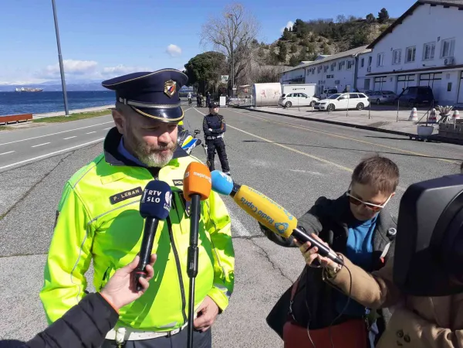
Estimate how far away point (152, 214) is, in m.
0.835
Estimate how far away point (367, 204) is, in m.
1.250
